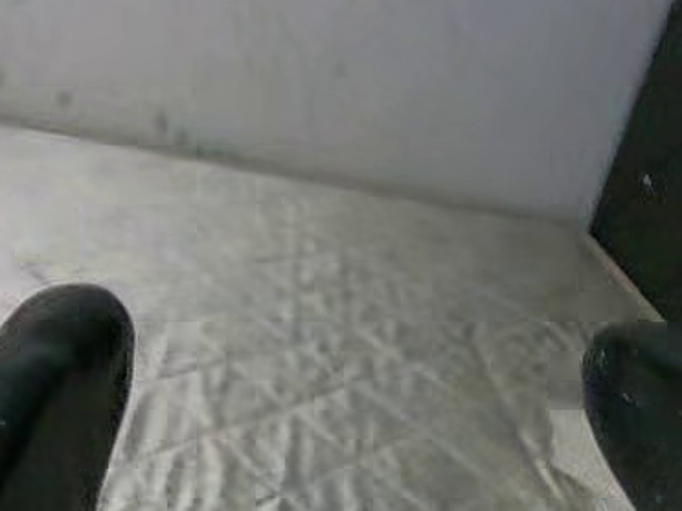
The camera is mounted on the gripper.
Q: Need the closer of the surface at (324, 499) and the surface at (186, 177) to the camera. Tell me briefly.
A: Pretty sure it's the surface at (324, 499).
Q: Compare the surface at (642, 272) with the surface at (0, 486): which one is closer to the camera? Tell me briefly.
A: Closer: the surface at (0, 486)
Q: I need to know which of the surface at (447, 276) and the surface at (182, 460) is farther from the camera. Tell me briefly.
A: The surface at (447, 276) is farther.
Q: How long would a straight line from the surface at (642, 272) to the surface at (324, 499) be? (in mm) Tell me briefly.
A: About 773mm apart.
